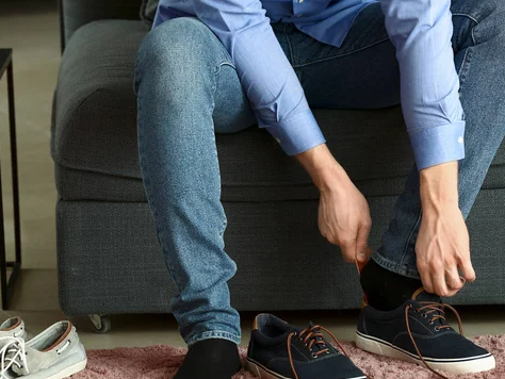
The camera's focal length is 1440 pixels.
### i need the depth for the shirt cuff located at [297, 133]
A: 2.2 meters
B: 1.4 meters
A

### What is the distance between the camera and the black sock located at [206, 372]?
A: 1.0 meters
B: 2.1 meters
B

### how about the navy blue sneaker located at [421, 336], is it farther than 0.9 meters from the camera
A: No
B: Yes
B

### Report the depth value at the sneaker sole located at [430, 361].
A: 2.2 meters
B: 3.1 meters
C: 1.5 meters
A

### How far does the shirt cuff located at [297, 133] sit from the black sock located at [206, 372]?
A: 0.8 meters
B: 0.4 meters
B

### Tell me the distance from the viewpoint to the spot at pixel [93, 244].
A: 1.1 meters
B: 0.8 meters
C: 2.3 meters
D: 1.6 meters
C

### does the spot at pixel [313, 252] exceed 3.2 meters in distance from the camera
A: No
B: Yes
A

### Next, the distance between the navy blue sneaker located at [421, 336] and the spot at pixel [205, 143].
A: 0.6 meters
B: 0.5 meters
B

